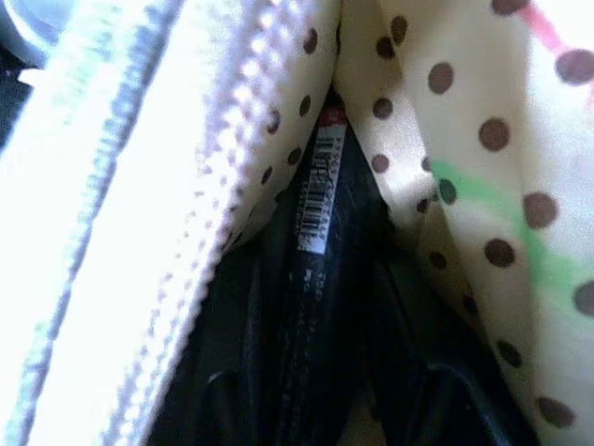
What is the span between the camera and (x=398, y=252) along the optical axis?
8.2cm

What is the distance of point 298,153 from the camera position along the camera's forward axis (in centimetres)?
7.8

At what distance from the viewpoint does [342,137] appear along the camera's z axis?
79mm

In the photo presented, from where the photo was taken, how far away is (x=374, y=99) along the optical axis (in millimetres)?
74

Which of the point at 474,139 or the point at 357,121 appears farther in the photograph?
the point at 357,121

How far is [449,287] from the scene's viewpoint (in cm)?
7.3

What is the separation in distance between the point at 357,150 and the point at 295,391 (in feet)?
0.170

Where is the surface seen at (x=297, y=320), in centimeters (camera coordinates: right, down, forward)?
(0.0, 2.0, 7.7)

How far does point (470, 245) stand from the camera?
0.057 m

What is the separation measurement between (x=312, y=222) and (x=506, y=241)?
37mm

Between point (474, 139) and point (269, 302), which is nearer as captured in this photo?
point (474, 139)

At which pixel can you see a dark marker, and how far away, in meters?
[311,308], 0.076 meters

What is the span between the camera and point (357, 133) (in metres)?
0.080

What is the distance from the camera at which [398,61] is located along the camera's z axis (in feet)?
0.215

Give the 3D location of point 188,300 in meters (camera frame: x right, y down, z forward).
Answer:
(-0.016, 0.012, 0.054)

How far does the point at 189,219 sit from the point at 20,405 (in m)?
0.034

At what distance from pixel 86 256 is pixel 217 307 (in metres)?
0.022
